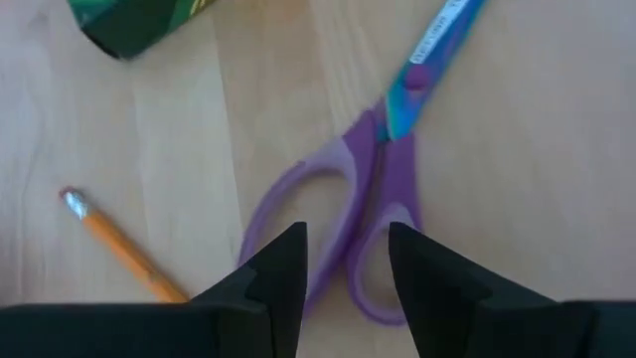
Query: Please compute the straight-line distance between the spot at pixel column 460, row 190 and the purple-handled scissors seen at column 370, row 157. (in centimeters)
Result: ~3.6 cm
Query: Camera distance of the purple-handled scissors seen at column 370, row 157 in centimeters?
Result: ~12.6 cm
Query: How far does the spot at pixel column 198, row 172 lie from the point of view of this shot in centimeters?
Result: ~14.1 cm
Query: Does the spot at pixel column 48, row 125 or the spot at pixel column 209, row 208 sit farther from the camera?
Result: The spot at pixel column 48, row 125
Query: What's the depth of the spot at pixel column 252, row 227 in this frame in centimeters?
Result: ~13.2 cm
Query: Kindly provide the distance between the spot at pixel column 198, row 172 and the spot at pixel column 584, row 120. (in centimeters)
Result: ~15.4 cm
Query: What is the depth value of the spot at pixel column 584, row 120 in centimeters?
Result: ~11.7 cm
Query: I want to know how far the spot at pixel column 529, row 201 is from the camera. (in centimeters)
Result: ~11.7 cm
